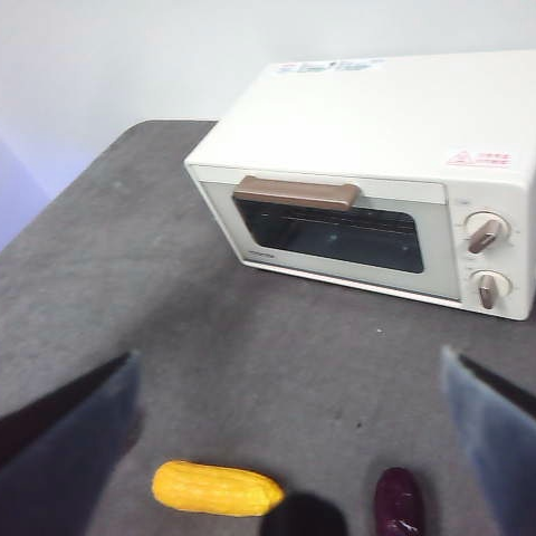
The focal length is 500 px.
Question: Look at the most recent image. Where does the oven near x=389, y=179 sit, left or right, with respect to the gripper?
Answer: right

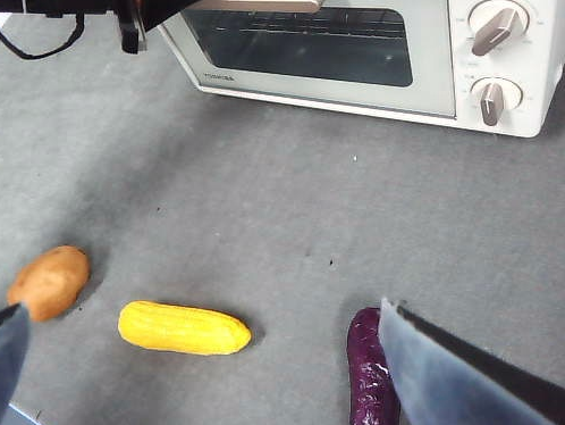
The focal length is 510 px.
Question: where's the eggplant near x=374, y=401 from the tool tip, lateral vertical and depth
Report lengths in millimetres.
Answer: right: 118 mm, down: 189 mm and forward: 185 mm

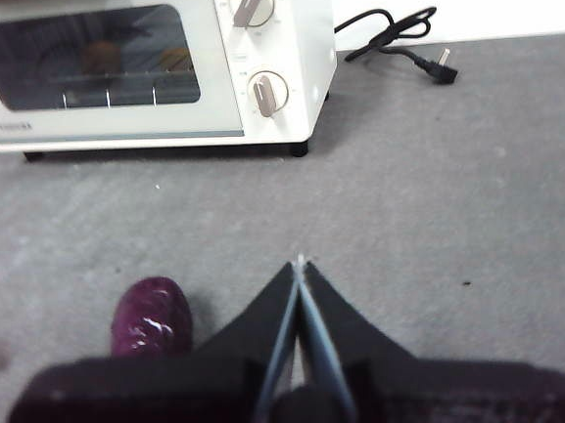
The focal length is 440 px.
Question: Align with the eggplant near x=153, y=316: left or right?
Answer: left

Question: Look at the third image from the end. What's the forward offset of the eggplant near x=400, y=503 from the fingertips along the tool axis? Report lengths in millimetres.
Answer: 201 mm

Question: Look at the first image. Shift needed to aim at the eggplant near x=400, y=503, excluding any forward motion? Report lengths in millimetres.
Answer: right: 85 mm and down: 259 mm

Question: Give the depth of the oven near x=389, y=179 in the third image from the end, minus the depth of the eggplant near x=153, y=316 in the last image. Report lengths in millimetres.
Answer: 200 mm

